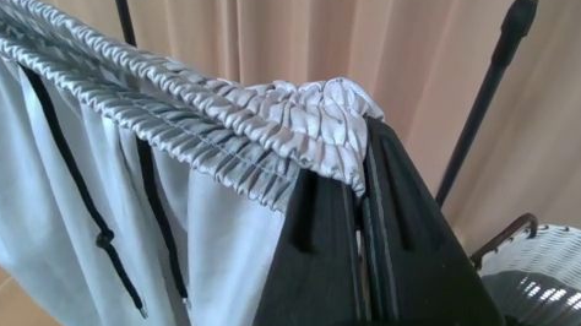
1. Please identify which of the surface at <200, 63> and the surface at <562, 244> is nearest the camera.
It looks like the surface at <562, 244> is nearer.
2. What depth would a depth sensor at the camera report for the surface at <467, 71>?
Around 823 mm.
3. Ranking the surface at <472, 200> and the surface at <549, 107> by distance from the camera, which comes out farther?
The farther one is the surface at <472, 200>.
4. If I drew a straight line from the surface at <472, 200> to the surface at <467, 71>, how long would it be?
Roughly 423 mm in a straight line.
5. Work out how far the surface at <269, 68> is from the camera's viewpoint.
1046 mm, roughly.
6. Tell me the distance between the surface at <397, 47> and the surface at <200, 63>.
Close to 561 mm.
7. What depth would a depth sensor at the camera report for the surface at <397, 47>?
858 mm.
